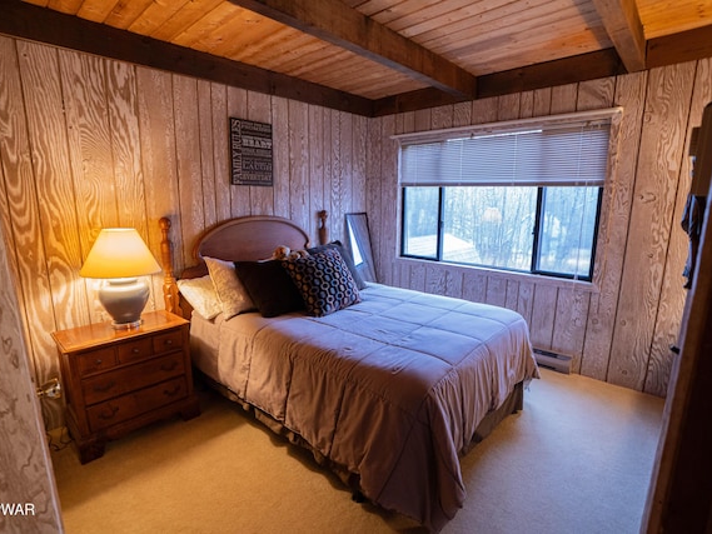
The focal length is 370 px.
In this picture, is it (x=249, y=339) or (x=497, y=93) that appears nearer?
(x=249, y=339)

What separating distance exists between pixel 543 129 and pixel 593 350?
5.92ft

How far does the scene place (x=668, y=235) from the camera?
2633 millimetres

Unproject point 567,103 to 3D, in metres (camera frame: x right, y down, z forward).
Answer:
(1.61, -1.25, 2.90)

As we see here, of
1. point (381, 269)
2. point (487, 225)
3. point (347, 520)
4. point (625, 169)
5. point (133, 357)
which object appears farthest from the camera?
point (381, 269)

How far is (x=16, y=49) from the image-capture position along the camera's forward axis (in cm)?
192

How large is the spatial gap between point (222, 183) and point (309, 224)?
0.98m

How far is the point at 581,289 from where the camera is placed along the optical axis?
301cm

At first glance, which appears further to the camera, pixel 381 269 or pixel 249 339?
pixel 381 269

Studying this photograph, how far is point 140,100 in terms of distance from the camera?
2.39m

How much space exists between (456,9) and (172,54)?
186cm

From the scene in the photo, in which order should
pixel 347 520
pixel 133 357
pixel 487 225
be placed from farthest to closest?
pixel 487 225
pixel 133 357
pixel 347 520

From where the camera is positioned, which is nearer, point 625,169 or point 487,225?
point 625,169

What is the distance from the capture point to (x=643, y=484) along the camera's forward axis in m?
1.90

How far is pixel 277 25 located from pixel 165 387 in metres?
2.33

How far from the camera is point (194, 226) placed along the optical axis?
9.06 ft

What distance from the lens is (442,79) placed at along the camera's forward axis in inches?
112

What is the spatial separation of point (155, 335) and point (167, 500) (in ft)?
2.89

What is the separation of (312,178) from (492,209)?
5.59 ft

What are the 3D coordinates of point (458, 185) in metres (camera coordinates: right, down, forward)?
(0.96, -0.76, 3.52)

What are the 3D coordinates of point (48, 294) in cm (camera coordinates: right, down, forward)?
(-184, 16, 214)

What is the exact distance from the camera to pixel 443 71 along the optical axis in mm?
2870

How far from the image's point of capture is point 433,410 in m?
1.56
